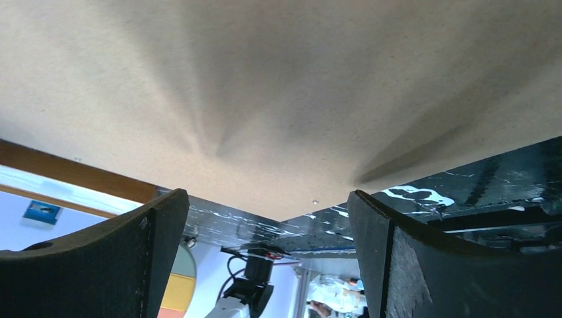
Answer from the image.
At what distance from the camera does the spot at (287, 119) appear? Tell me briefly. 11.3 cm from the camera.
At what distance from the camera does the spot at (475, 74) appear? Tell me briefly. 7.5 cm from the camera.
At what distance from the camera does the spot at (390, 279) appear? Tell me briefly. 9.5 cm from the camera.
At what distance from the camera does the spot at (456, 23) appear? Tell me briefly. 6.4 cm from the camera.
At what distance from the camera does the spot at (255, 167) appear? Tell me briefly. 17.0 cm from the camera.
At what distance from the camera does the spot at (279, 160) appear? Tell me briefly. 15.2 cm from the camera.
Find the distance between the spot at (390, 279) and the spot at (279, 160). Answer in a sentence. I'd say 7.9 cm.
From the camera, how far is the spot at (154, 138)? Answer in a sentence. The spot at (154, 138) sits about 16.2 cm away.
